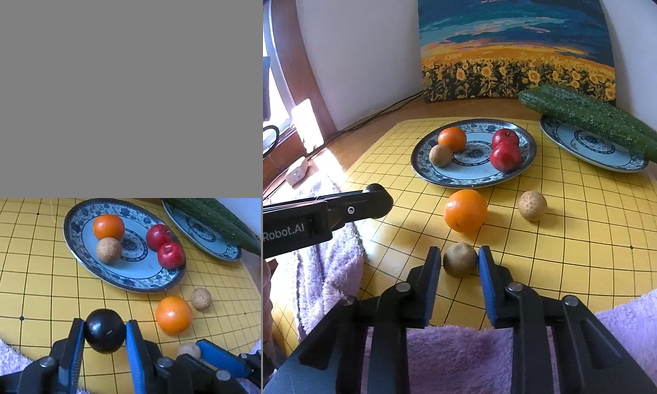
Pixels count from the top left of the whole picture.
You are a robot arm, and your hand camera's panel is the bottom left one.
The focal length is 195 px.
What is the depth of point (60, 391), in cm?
6.7
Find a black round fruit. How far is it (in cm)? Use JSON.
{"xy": [105, 334], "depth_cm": 11.0}
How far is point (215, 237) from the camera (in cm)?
31.9
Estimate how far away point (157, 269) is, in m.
0.214
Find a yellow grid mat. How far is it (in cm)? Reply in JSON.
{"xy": [9, 255], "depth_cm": 17.5}
